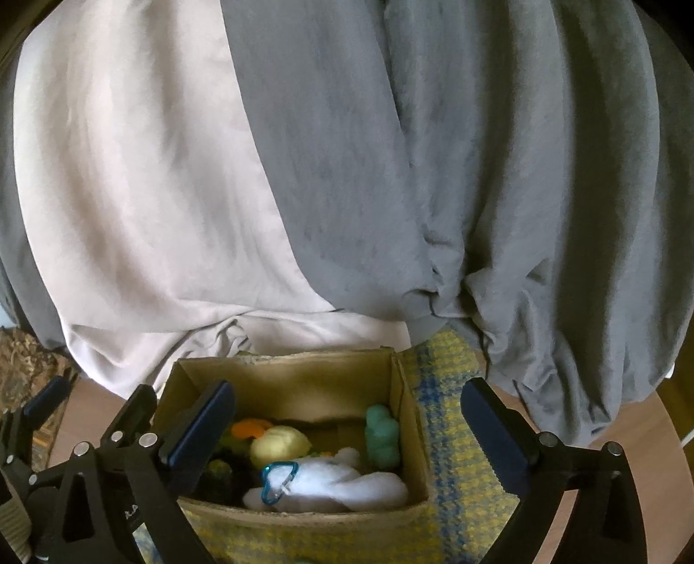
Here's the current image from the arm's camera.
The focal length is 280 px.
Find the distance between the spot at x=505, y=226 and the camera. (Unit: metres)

About 0.231 m

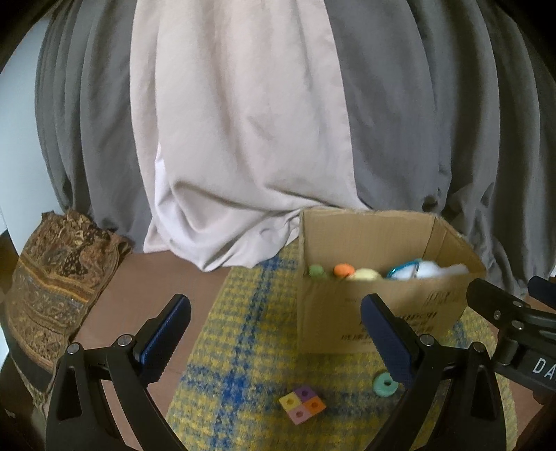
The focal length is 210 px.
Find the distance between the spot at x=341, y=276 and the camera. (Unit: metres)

About 0.304 m

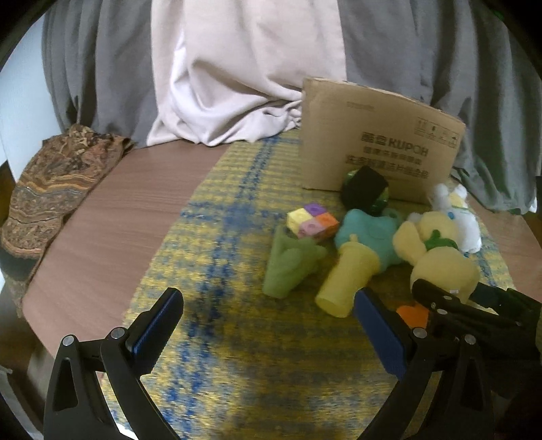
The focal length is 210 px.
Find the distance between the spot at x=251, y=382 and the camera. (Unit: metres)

About 0.122 m

